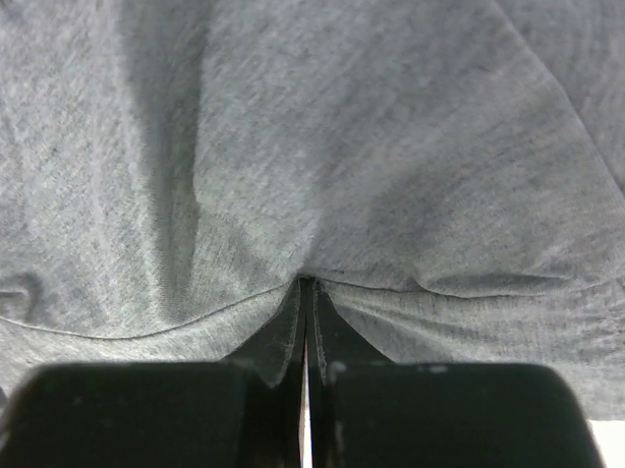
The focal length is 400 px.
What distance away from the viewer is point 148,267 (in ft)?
0.469

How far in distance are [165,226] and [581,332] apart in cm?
16.2

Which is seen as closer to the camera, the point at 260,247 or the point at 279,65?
the point at 279,65

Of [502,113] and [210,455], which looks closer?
[210,455]

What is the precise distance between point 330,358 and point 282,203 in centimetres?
6.1

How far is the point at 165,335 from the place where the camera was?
0.169m

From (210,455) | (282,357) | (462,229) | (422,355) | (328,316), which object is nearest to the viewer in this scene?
(210,455)

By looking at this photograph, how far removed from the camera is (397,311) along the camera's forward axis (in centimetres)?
15.1

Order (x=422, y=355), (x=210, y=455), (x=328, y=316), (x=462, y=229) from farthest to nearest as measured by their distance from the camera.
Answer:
(x=422, y=355), (x=462, y=229), (x=328, y=316), (x=210, y=455)

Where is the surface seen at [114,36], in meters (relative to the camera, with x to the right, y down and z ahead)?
(-0.052, -0.052, 0.103)

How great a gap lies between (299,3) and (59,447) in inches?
3.97

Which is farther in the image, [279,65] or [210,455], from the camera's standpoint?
[279,65]

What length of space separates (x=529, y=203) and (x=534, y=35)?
50 mm

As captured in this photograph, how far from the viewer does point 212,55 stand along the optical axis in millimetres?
107

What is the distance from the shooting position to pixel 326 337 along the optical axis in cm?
9.1

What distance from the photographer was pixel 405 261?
13.9 centimetres

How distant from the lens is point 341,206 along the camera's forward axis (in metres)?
0.128

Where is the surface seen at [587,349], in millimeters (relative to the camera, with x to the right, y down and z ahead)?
(111, 47, 159)

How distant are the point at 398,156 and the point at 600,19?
0.057m

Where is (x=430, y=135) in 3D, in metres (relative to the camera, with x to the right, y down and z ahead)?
(0.034, -0.028, 0.115)

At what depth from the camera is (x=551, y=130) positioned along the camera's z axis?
0.113 m

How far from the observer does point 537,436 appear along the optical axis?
0.030 m

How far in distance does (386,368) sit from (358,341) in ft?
0.188
